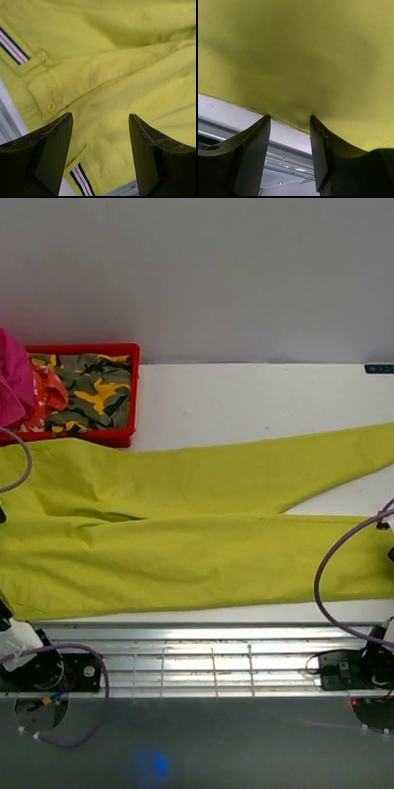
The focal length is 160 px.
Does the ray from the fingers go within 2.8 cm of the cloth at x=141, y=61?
no
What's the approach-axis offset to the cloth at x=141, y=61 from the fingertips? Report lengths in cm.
11.0 cm
